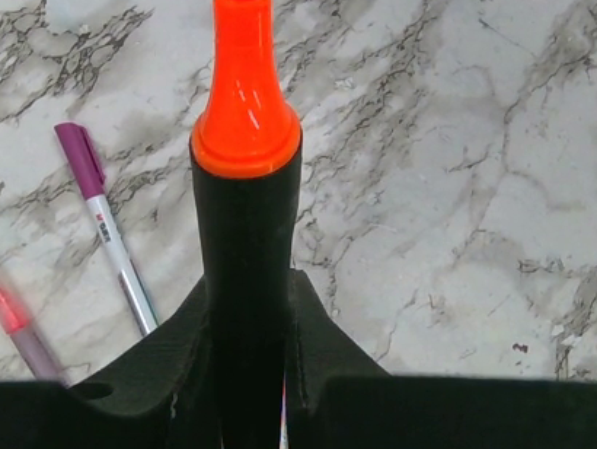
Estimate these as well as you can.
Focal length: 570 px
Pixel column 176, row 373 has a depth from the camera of 8.2 centimetres.
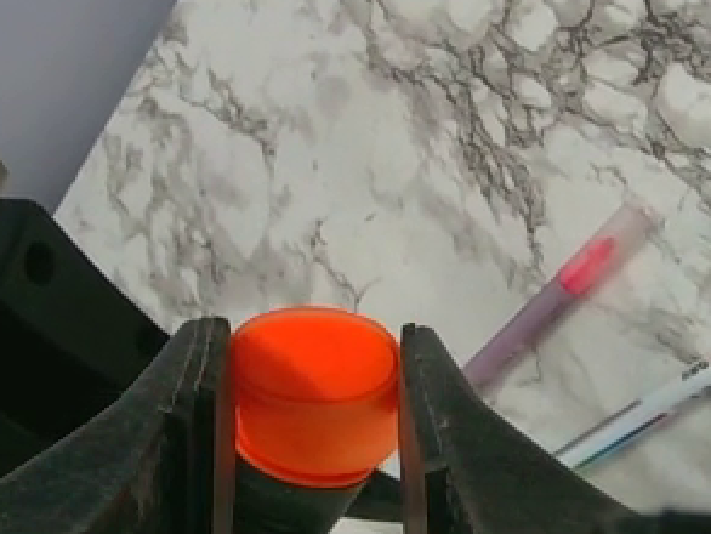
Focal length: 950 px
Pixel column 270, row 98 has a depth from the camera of 53.8 centimetres.
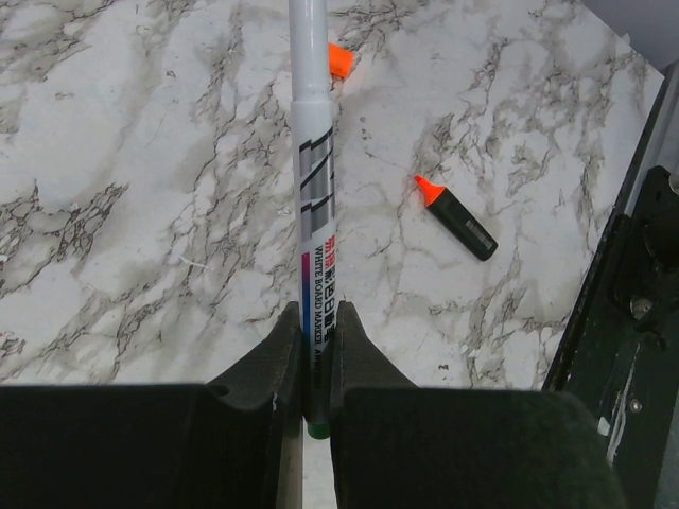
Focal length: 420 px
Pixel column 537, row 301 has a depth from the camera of 39.1 centimetres.
